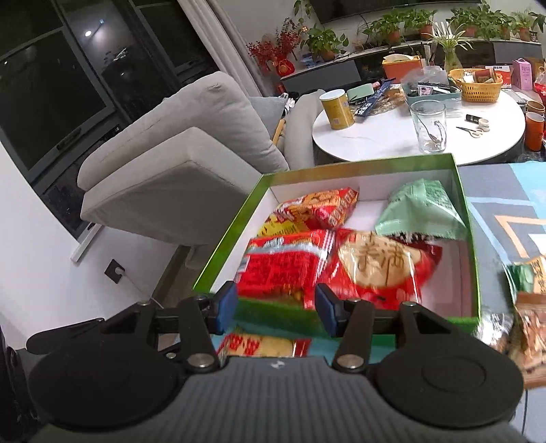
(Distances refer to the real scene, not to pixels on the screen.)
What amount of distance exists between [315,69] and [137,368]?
229.1 centimetres

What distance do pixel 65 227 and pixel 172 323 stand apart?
1099 mm

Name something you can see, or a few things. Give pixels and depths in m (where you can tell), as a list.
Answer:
- yellow-red pack [259,344]: 0.235 m
- orange-red pack [317,208]: 0.292 m
- pale green pack [419,211]: 0.203 m
- red cracker pack [379,269]: 0.200 m
- open green box [232,234]: 0.325 m
- glass [428,125]

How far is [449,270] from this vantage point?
21.4cm

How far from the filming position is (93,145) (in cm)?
97.8

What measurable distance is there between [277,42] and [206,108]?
6.480 ft

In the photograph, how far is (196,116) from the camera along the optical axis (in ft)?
1.43

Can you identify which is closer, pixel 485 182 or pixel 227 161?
pixel 485 182

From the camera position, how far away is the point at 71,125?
863 mm

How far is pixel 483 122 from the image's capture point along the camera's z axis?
451 mm

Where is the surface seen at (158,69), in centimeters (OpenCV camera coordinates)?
(-82.7, -111.0, 139.8)

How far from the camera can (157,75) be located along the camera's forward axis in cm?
140.7

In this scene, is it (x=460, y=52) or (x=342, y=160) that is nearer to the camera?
(x=342, y=160)

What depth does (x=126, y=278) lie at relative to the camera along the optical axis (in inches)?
40.19

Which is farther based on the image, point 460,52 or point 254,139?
point 460,52

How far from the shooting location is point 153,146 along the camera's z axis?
0.47 m

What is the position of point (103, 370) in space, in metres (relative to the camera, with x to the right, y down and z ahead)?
(-0.041, 0.035, 0.043)

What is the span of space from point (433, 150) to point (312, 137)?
1.377 ft
